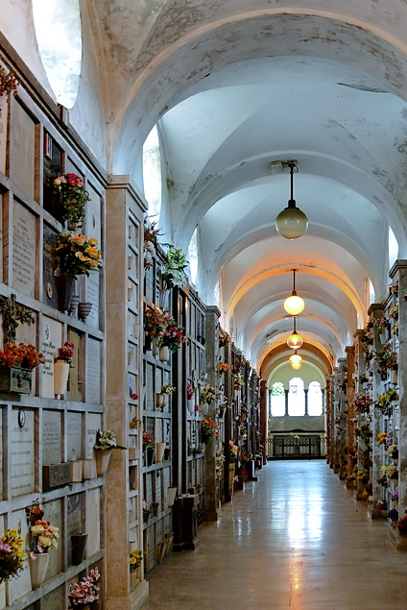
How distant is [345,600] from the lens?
25.0ft

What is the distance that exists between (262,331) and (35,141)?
86.0ft

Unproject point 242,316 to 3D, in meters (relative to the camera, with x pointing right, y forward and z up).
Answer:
(1.16, 24.46, -0.35)

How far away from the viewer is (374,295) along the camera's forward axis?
16670 millimetres

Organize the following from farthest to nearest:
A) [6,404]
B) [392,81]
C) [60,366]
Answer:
[392,81]
[60,366]
[6,404]

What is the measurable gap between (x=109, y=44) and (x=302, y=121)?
14.3 feet

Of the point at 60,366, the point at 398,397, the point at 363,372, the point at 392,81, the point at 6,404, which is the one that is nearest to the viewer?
the point at 6,404

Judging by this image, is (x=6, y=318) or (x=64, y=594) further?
(x=64, y=594)

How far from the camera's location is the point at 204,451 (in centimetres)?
1506

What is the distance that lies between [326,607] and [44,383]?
137 inches

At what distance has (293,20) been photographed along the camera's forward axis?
319 inches

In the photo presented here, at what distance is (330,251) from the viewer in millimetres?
20123

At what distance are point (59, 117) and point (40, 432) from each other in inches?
89.0

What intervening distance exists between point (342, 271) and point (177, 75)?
13.1m

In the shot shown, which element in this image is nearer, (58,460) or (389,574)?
(58,460)

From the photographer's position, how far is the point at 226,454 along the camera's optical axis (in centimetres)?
1820

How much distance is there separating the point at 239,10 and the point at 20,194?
3558 millimetres

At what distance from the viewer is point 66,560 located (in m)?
6.19

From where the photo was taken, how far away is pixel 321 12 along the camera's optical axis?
7883 mm

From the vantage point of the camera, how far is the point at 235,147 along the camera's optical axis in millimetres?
11738

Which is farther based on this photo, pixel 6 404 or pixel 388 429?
pixel 388 429

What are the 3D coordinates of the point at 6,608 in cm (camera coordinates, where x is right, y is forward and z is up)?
(-113, 485, -175)

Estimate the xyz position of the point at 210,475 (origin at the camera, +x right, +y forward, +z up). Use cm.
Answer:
(14, 1519, -314)
